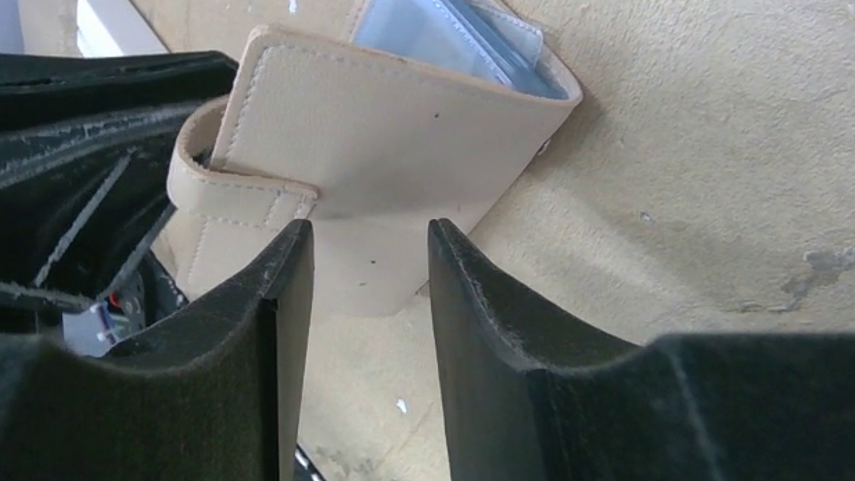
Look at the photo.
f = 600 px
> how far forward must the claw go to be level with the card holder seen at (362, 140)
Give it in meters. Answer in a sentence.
The remaining forward travel before the fingers are even with the card holder seen at (362, 140) is 0.007 meters.
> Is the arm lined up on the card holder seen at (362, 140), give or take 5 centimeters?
Yes
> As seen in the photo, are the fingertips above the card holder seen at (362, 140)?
No.
